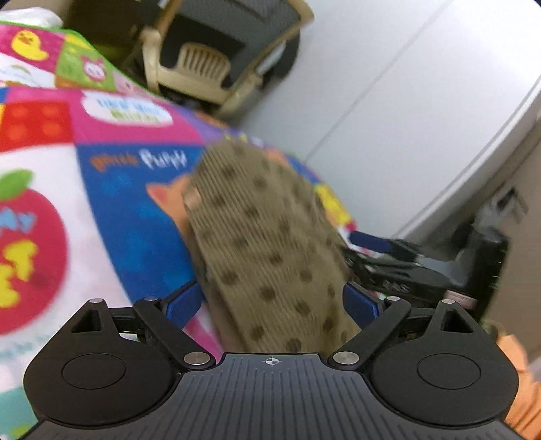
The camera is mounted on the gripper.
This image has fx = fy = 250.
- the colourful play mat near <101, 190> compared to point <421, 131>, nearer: the colourful play mat near <101, 190>
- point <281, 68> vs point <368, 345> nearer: point <368, 345>
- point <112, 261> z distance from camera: 15.3cm
